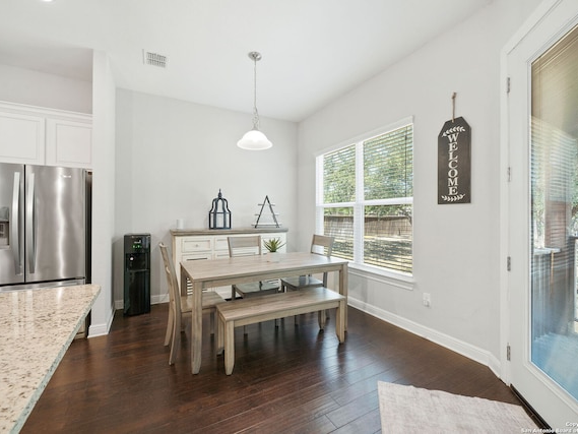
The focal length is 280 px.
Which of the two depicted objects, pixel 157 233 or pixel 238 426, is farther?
pixel 157 233

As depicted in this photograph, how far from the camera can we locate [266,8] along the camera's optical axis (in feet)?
7.66

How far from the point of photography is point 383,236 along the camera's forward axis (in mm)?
3475

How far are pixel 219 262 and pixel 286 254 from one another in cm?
87

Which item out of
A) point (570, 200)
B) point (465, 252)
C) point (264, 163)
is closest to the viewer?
point (570, 200)

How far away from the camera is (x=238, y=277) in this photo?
236 cm

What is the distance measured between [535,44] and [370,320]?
9.27 feet

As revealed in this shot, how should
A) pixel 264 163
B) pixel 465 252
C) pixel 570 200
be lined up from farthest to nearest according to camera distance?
pixel 264 163, pixel 465 252, pixel 570 200

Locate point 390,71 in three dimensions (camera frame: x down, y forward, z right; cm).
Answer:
(-168, 324, 117)

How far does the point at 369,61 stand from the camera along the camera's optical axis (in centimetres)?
314

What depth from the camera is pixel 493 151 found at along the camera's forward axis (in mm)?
2282

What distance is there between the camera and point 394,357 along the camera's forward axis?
2473mm

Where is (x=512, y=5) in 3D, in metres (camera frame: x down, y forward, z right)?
(-1.53, 2.04, 1.62)

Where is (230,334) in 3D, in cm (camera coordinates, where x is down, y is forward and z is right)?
(93, 218, -47)

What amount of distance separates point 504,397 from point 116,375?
2835 millimetres

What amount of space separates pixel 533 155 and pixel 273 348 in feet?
8.30

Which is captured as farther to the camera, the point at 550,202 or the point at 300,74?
the point at 300,74

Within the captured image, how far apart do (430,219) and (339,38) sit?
2002 millimetres

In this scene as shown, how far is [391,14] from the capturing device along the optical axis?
242 cm

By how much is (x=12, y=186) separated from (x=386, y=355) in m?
3.84

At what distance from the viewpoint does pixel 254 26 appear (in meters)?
2.56

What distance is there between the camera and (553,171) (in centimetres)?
172

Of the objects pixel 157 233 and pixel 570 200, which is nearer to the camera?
pixel 570 200
